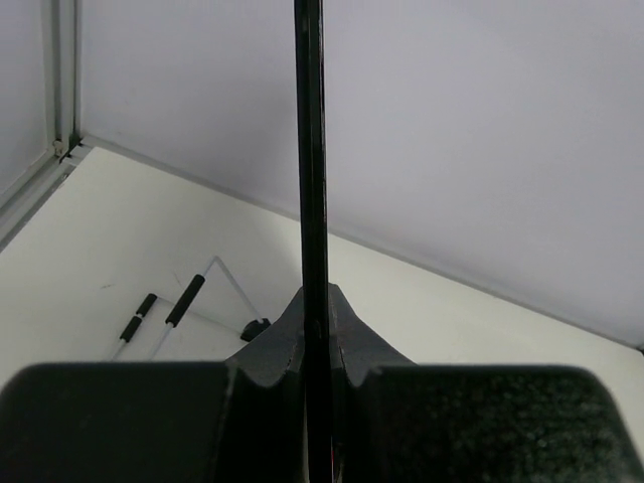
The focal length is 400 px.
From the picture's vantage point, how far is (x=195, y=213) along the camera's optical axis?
21.53 inches

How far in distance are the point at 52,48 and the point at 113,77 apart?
0.067 metres

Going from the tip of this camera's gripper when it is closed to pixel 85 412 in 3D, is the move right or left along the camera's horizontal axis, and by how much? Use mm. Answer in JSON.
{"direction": "left", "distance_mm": 18}

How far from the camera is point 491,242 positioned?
2.203 ft

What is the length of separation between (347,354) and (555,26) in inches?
20.36

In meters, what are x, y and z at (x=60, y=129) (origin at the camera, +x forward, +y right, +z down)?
(0.545, -0.368, -0.165)

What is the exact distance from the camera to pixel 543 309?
2.608ft

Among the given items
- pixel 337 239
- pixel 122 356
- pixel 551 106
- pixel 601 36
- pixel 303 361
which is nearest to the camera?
pixel 303 361

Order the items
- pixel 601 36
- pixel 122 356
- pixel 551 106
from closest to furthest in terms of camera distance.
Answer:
pixel 122 356, pixel 601 36, pixel 551 106

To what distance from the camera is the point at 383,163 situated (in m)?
0.574

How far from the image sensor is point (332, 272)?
59.1 centimetres

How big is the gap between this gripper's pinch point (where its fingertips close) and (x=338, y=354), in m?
0.066

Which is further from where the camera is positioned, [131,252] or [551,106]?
[551,106]

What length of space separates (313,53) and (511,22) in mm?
467

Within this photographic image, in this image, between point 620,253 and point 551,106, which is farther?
point 620,253

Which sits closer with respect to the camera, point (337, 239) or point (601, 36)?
point (601, 36)

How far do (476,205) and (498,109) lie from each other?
0.523ft

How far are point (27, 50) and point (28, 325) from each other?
0.299 m

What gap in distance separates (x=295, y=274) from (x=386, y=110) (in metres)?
0.253

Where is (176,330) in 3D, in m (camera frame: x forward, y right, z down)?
(0.426, -0.160, 0.090)

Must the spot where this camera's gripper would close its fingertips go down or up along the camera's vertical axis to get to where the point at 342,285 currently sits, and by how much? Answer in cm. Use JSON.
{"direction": "down", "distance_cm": 3.8}

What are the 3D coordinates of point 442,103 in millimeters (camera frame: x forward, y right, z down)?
(507, 152, -186)

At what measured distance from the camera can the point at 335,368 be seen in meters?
0.076

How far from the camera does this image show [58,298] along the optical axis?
0.395m

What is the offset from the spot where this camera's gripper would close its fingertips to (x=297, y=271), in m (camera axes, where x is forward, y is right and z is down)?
(0.410, -0.037, 0.016)

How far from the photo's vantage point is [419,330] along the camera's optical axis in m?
0.592

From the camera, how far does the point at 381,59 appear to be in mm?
474
